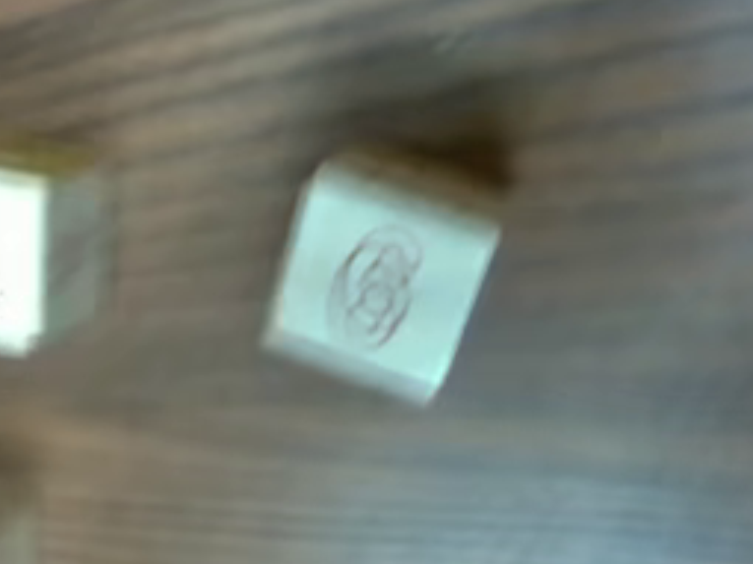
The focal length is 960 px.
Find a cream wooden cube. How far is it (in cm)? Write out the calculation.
Location: (397, 231)
Edge pixels: (292, 236), (472, 301)
Size in the image = sqrt((472 - 292)^2 + (301 - 236)^2) = 191 px
Real size ≈ 3.0 cm
Distance from the camera = focal length * real size / size in the image = 960 * 3.0 / 191 = 15.1 cm
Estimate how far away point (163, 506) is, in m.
0.21
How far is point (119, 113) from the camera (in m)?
0.19
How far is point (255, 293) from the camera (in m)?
0.19
